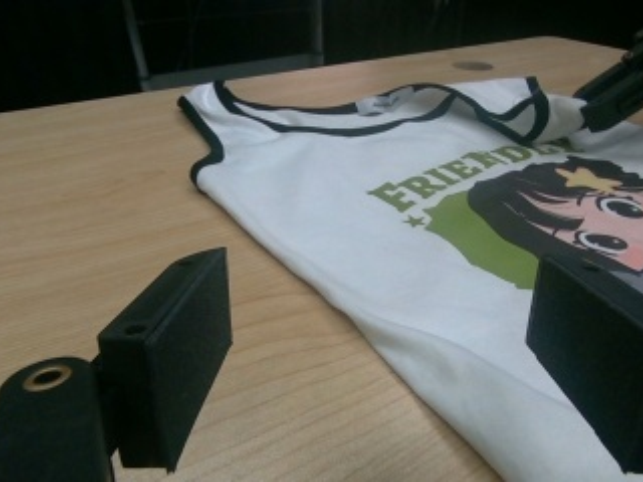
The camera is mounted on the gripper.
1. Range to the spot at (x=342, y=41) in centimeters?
182.6 cm
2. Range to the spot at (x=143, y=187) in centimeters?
27.9 cm
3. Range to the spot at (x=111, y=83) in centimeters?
167.5 cm
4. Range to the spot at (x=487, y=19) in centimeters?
124.6 cm
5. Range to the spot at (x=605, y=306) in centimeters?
7.3 cm
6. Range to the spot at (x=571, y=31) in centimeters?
98.3 cm
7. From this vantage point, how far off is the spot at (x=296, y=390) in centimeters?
15.3 cm
